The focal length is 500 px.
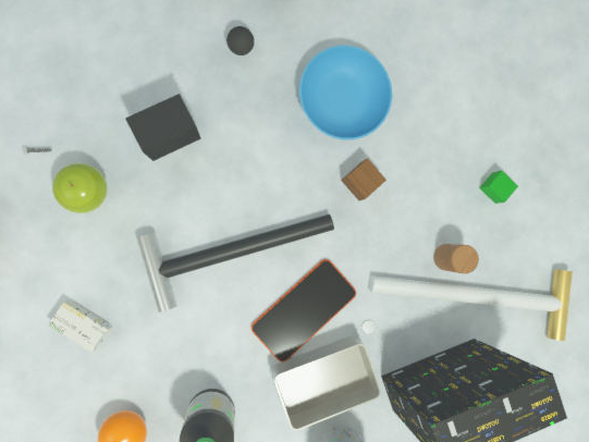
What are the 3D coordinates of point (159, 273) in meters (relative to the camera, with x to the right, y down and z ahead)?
(-0.189, 0.074, 0.706)

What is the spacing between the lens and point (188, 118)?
2.168 ft

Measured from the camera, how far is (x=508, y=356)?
668 mm

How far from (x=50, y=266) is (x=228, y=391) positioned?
1.016 feet

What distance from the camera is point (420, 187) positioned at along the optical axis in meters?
0.777

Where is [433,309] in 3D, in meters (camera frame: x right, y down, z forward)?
(0.218, 0.139, 0.774)

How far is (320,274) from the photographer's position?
2.454 ft

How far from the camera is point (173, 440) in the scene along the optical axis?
2.383 ft

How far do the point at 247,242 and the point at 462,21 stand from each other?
486mm

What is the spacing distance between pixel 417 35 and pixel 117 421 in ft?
2.342

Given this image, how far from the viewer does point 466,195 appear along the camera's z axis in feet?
2.575

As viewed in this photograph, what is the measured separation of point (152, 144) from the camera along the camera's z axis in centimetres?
65.5

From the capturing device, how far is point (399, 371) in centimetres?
75.2

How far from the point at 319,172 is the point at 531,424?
0.435m

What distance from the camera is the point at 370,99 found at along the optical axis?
0.764 metres

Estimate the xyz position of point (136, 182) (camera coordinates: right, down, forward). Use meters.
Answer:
(-0.228, -0.056, 0.731)

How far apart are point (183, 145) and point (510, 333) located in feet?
1.916
